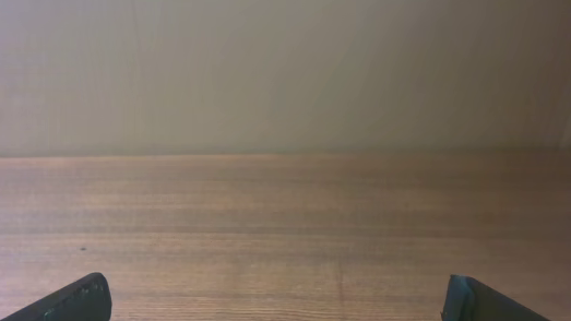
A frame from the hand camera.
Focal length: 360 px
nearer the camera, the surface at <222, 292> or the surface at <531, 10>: the surface at <222, 292>
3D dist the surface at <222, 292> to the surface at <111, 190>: 279 mm
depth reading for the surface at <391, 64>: 587 mm
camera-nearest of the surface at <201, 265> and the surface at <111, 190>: the surface at <201, 265>
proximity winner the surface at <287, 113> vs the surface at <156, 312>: the surface at <156, 312>
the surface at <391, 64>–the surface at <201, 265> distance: 434 mm
